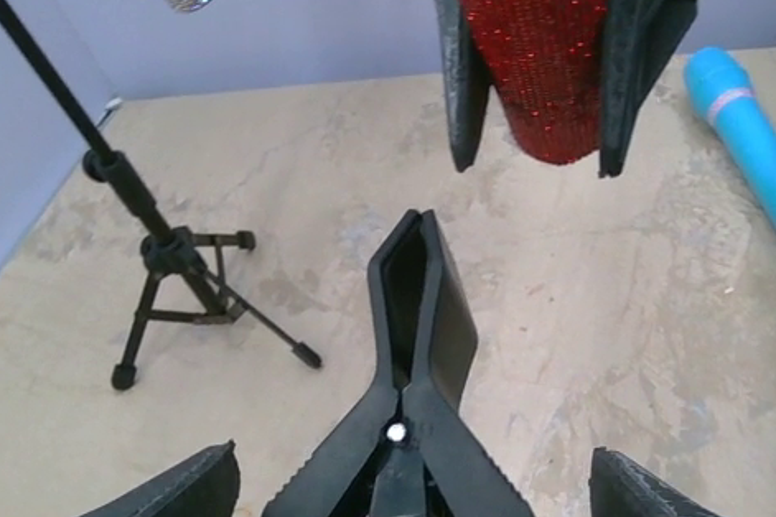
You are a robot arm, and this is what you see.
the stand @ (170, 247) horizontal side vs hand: left
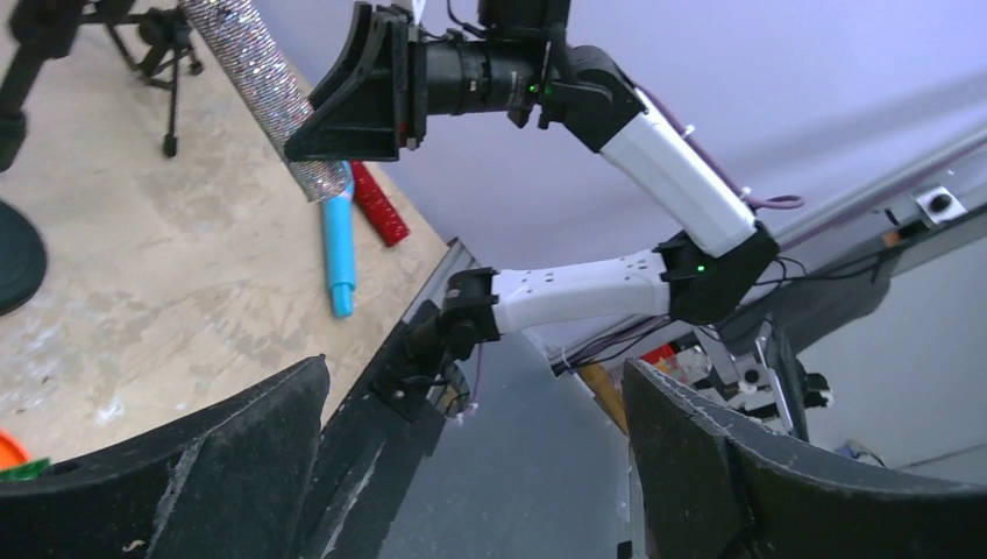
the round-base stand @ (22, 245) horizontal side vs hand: left
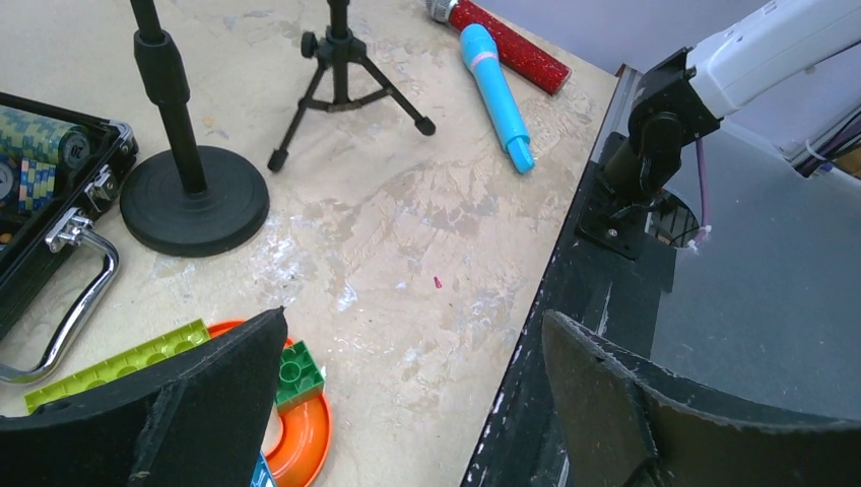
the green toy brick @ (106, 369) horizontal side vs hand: left
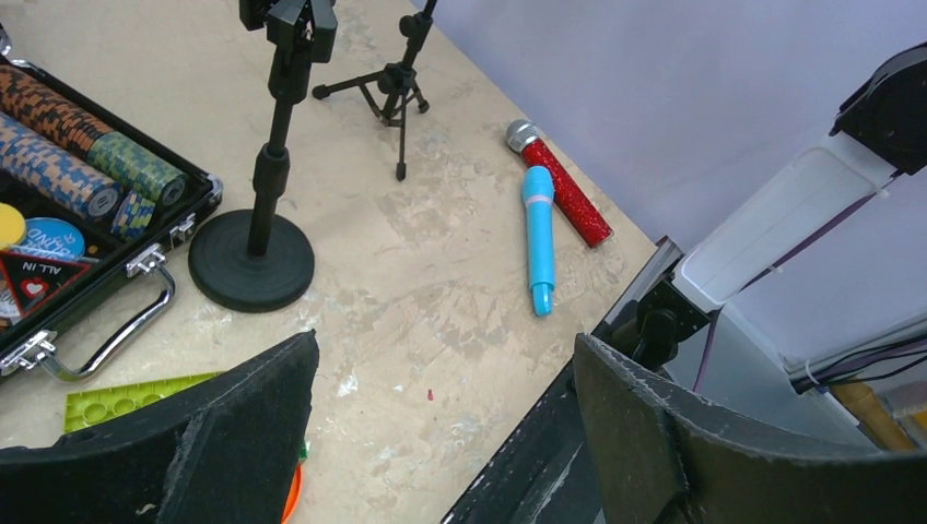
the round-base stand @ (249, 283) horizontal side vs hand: left
